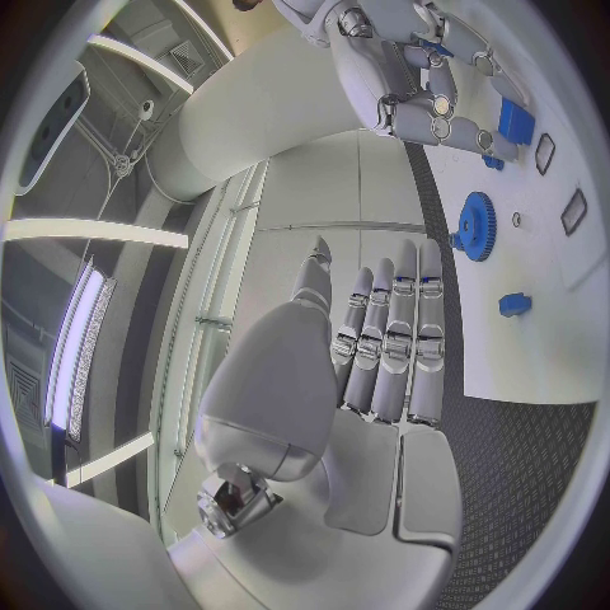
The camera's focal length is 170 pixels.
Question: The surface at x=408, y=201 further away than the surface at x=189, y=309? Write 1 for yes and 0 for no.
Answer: 0

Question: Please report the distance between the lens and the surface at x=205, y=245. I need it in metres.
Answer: Approximately 1.39 meters

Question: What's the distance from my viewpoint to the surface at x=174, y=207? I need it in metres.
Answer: Approximately 1.37 meters

